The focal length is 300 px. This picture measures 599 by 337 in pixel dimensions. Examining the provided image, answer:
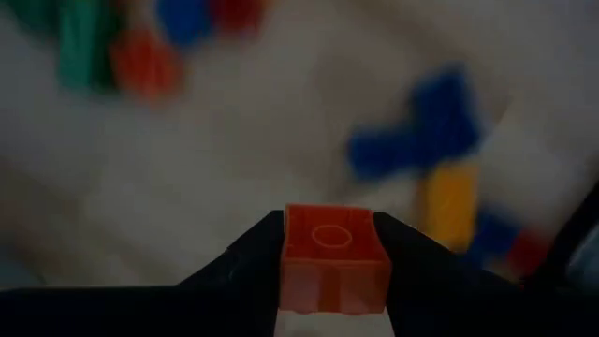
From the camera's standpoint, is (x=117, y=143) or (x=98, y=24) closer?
(x=98, y=24)

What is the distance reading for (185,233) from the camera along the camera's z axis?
0.243 meters

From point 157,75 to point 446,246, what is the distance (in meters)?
0.252

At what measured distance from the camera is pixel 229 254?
7.2cm

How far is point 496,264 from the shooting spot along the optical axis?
26.4 cm

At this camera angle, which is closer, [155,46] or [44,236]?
[155,46]

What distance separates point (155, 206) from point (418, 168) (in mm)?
209

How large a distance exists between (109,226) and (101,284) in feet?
0.164

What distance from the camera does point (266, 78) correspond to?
231mm

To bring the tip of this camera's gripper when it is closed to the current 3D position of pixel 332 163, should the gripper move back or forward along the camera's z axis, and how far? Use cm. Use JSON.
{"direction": "forward", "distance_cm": 13.8}

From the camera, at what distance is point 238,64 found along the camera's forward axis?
22.7 cm

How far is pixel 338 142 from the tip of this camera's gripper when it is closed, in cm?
14.3

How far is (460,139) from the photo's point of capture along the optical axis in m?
0.235

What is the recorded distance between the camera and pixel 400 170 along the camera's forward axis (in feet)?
0.768

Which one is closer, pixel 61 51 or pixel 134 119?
pixel 61 51

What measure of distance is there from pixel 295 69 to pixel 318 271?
0.186 metres

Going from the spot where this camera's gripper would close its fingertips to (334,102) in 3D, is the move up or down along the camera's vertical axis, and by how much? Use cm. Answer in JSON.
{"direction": "up", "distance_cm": 7.2}

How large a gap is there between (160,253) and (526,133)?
1.069 ft

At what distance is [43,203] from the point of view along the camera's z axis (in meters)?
0.228

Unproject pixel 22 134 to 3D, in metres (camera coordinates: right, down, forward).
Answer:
(-0.204, -0.027, 0.219)

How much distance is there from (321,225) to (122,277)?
0.224m

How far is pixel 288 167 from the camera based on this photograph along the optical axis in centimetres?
24.4

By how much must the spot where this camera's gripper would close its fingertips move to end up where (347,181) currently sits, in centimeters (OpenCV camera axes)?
(2.7, -1.0, 14.1)

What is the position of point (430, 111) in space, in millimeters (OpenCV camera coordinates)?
(96, -44, 228)

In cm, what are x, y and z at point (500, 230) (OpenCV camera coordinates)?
(16.9, 5.1, 25.7)
